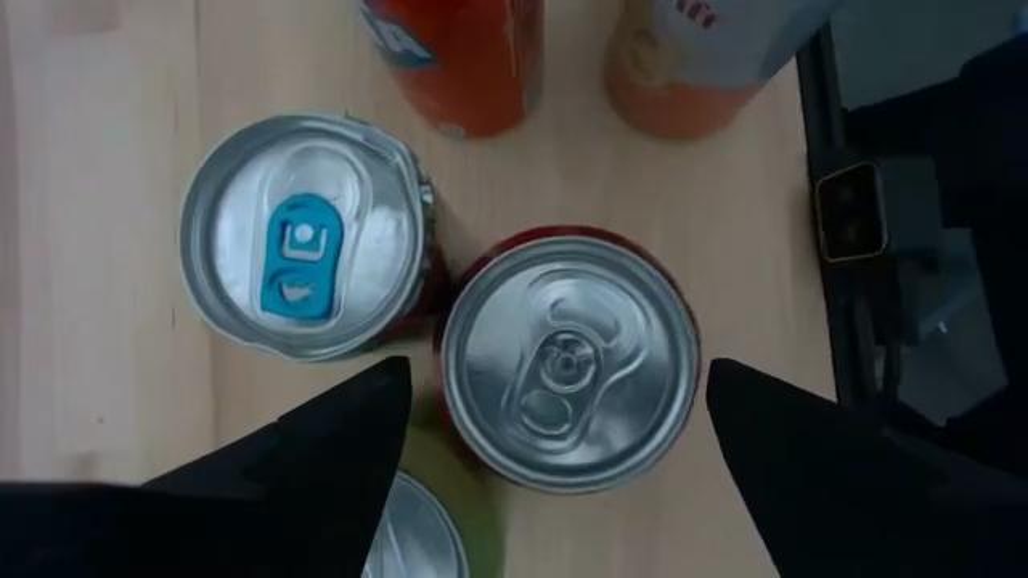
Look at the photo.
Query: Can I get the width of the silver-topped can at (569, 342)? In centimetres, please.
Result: ~5.6 centimetres
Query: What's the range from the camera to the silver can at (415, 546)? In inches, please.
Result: ~4.4 inches
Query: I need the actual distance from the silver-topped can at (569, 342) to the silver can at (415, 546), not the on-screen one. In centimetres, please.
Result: ~5.6 centimetres
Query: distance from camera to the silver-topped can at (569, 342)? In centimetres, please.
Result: ~11.4 centimetres
